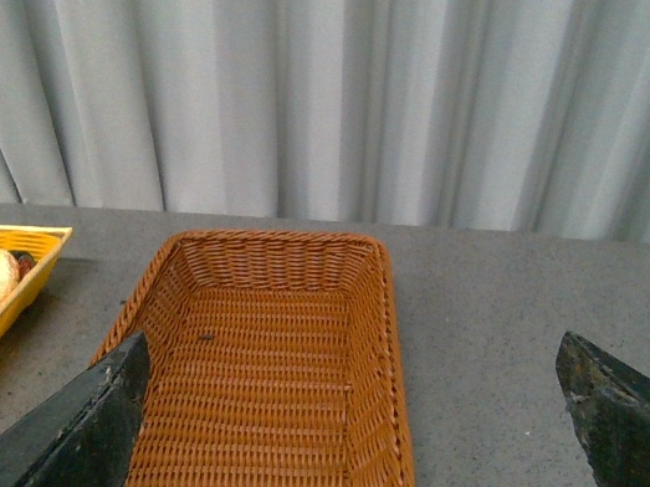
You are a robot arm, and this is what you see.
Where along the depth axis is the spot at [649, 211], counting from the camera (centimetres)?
Approximately 69.9 cm.
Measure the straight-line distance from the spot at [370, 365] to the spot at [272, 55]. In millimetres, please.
406 mm
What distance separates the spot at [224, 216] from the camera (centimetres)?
Its depth is about 73.3 cm.
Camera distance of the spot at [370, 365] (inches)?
The depth is 16.5 in.
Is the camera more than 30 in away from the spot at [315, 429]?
no
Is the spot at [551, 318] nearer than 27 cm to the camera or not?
no
